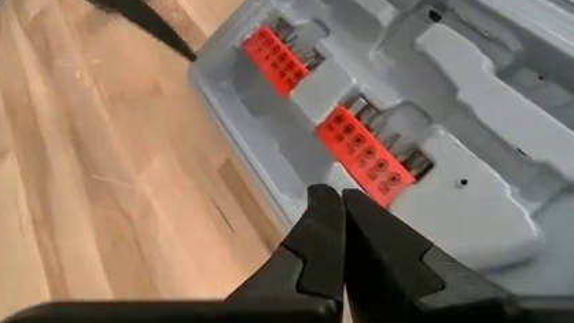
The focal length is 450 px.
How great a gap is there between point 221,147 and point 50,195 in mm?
148

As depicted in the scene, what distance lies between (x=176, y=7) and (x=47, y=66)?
0.476 ft

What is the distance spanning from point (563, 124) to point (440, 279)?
11.8 centimetres

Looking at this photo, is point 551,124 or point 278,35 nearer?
point 551,124

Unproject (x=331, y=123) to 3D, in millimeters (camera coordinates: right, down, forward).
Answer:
(19, -17, 191)

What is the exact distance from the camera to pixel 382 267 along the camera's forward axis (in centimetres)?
7.0

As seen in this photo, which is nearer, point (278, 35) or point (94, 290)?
point (278, 35)

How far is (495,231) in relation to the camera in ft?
0.481

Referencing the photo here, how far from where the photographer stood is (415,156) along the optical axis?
0.171 metres

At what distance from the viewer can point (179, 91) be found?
278 millimetres

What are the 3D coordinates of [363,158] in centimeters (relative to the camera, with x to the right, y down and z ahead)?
(3.1, -0.1, 17.7)

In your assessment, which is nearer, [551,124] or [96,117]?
[551,124]

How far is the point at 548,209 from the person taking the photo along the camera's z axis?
0.145m

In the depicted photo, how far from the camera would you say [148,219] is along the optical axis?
25.7 cm

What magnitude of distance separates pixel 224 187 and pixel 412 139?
0.104m

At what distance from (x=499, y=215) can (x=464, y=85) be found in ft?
0.168

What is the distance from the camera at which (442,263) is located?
6.8 centimetres

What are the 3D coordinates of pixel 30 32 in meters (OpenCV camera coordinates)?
(-0.239, -0.121, 0.414)

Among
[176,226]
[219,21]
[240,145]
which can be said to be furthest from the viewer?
[219,21]

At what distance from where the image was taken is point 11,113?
1.253 feet

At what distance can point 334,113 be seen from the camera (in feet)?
0.630

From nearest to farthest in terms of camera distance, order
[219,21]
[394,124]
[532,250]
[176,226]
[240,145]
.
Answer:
[532,250], [394,124], [240,145], [176,226], [219,21]

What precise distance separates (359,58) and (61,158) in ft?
0.761
